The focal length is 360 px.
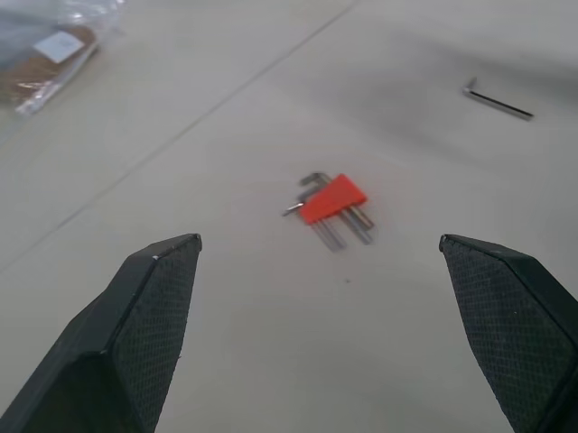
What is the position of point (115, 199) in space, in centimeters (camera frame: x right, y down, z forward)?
(-13.7, -1.4, 27.8)

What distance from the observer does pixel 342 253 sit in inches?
9.36

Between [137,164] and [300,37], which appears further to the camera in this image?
[300,37]

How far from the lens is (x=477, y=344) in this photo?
0.08 m

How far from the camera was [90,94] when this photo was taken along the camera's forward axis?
0.36 meters

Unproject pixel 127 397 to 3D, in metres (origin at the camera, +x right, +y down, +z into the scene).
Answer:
(-0.028, 0.031, 0.060)

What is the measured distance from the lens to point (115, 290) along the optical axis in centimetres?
6.6

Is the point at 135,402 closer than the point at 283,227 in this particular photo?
Yes

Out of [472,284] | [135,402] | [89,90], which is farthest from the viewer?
[89,90]

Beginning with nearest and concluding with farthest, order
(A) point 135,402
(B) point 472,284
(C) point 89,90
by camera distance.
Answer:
(A) point 135,402, (B) point 472,284, (C) point 89,90

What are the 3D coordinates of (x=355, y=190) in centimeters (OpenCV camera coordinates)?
(4.9, -2.0, 26.6)

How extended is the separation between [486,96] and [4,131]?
449mm

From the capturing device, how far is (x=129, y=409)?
0.06m

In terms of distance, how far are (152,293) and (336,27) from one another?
0.43 m

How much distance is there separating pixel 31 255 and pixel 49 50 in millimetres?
249

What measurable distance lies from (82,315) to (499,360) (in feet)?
0.27

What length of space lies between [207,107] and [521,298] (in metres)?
0.32

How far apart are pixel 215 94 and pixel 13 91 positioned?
0.666ft

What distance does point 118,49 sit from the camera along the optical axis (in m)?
0.41

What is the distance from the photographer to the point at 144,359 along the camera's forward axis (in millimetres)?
65

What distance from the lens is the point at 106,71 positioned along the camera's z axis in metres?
0.38

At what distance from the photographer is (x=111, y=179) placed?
290mm
